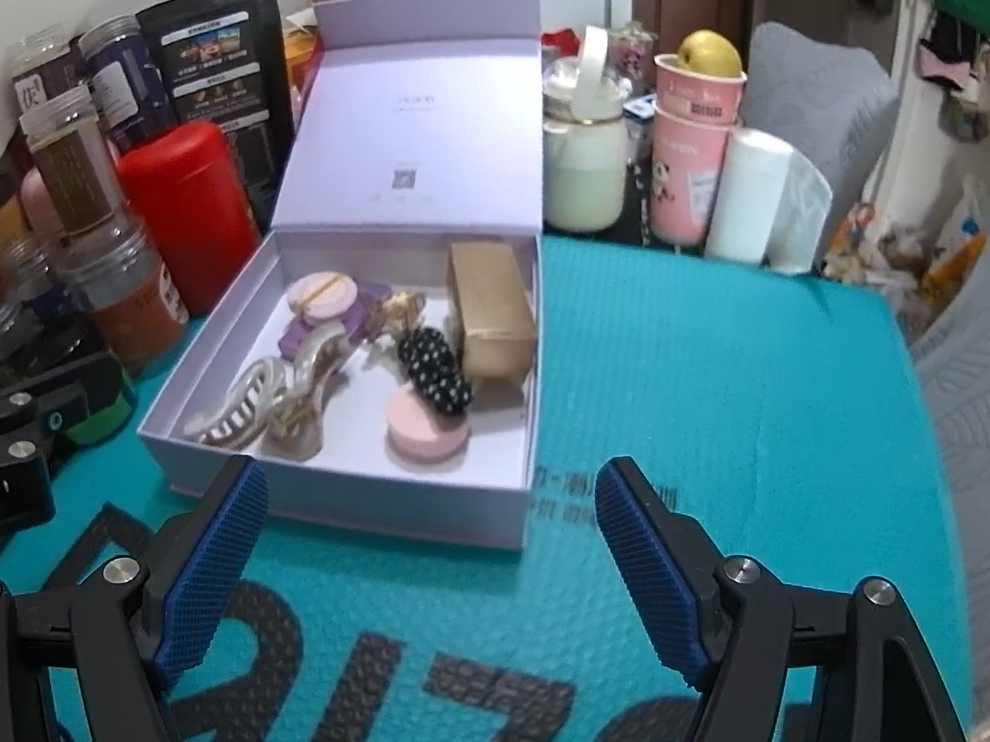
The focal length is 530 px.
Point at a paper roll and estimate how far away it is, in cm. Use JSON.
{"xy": [757, 162], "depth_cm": 37.0}
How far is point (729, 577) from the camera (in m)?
0.071
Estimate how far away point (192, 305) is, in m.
0.426
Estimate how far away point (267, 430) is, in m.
0.329
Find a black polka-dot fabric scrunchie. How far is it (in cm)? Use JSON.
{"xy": [426, 354], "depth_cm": 32.2}
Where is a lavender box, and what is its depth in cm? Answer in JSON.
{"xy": [416, 151], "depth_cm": 42.5}
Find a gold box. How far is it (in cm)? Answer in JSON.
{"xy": [492, 311], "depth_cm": 31.4}
